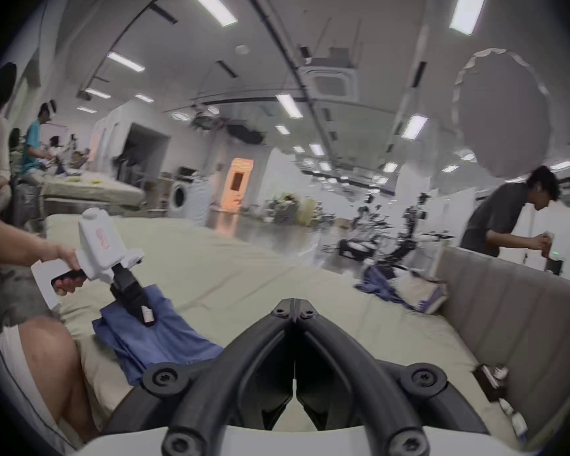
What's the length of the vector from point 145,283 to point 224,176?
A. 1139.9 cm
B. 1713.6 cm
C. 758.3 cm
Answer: C
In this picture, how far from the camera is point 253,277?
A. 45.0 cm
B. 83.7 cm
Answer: B
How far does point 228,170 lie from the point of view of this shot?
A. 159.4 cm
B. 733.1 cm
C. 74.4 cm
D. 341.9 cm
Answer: B
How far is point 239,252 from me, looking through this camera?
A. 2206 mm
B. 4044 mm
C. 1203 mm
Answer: C
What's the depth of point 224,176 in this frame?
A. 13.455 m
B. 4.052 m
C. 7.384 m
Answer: C
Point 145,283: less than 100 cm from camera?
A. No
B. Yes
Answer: B
